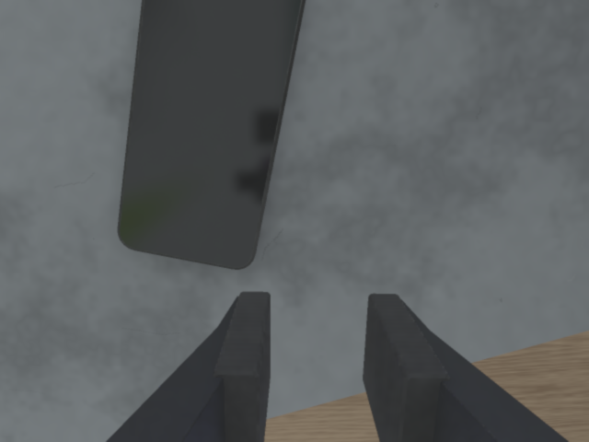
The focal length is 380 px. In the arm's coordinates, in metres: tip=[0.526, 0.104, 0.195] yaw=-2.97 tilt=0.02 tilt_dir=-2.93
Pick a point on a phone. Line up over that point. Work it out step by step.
Phone: pixel (205, 126)
Spot straight below the gripper: (301, 230)
Error right in the picture ≈ -0.048 m
Error up in the picture ≈ 0.054 m
Picture right, in the arm's axes = (cos(yaw), sin(yaw)) = (cos(-2.97), sin(-2.97)) = (-0.985, -0.171)
Picture up, in the arm's axes = (-sin(yaw), cos(yaw)) = (0.171, -0.985)
Move = error right × picture right + error up × picture up = -0.048 × (-0.985, -0.171) + 0.054 × (0.171, -0.985) = (0.057, -0.045) m
Goal = tip + move = (0.526, 0.104) + (0.057, -0.045) = (0.583, 0.059) m
Length of the move = √(0.057² + (-0.045)²) = 0.073 m
Lined up before moving (within 0.02 m)? 0.073 ≥ 0.02, so no
